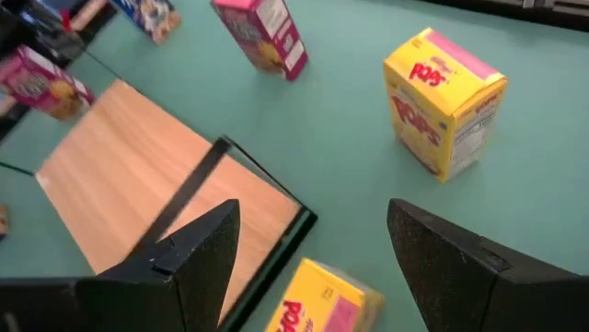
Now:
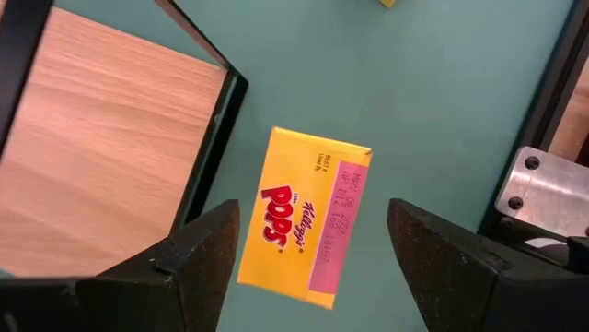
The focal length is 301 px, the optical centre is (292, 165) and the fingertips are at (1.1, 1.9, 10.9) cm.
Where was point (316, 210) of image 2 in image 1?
[314, 328]
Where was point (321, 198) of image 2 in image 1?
[320, 320]
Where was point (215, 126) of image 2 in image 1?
[282, 244]
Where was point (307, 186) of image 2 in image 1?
[313, 307]
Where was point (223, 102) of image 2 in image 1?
[292, 228]
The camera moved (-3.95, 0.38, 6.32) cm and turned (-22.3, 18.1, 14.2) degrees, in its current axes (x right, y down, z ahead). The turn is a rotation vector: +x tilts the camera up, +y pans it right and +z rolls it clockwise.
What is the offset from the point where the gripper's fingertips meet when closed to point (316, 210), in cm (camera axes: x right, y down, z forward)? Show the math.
In image 1: (314, 328)
Lens distortion: small
Without the rotation = (314, 328) rotated by (22.3, -18.1, -14.2) degrees = (242, 201)
Parallax in x = 242 - 316 = -74 px
Pixels from centre = 242 - 292 = -50 px
Depth = (focal length × move right - pixels from centre × move ahead) / parallax = (301 × (-3.95) - (-50) × 6.32) / (-74) = (-1188.95 - (-316)) / (-74) = -872.95 / (-74) = 11.8 cm
Right of the camera = (x - centre x) × depth / focal length = (316 - 292) × 11.8 / 301 = 0.9 cm
Down from the camera = (y - centre y) × depth / focal length = (210 - 165) × 11.8 / 301 = 1.8 cm
Offset = (right, down, depth) - fingertips = (0.9, 1.8, 11.8) - (1.1, 1.9, 10.9) = (-0.2, -0.1, 0.9) cm
Between the fingers? maybe
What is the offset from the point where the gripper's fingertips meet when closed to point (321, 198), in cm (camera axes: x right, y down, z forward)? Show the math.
In image 1: (320, 320)
Lens distortion: small
Without the rotation = (320, 320) rotated by (22.3, -18.1, -14.2) degrees = (246, 193)
Parallax in x = 246 - 321 = -75 px
Pixels from centre = 246 - 292 = -46 px
Depth = (focal length × move right - pixels from centre × move ahead) / parallax = (301 × (-3.95) - (-46) × 6.32) / (-75) = (-1188.95 - (-290.72)) / (-75) = -898.23 / (-75) = 12.0 cm
Right of the camera = (x - centre x) × depth / focal length = (321 - 292) × 12.0 / 301 = 1.2 cm
Down from the camera = (y - centre y) × depth / focal length = (198 - 165) × 12.0 / 301 = 1.3 cm
Offset = (right, down, depth) - fingertips = (1.2, 1.3, 12.0) - (1.1, 1.9, 10.9) = (0.1, -0.6, 1.1) cm
Between the fingers? maybe
